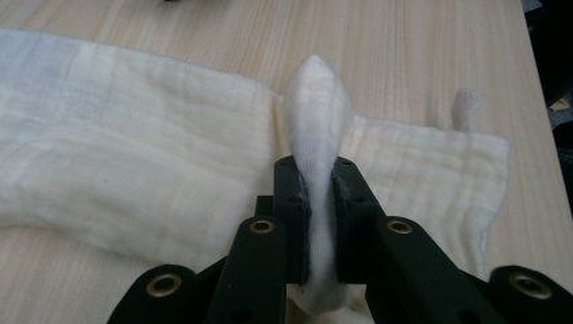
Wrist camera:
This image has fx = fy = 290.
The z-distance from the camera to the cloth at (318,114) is 102 mm.
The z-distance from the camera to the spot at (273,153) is 105 mm.
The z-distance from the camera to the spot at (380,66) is 149 mm.
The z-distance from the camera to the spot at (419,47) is 156 mm.
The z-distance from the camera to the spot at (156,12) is 150 mm.
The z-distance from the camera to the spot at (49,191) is 110 mm.
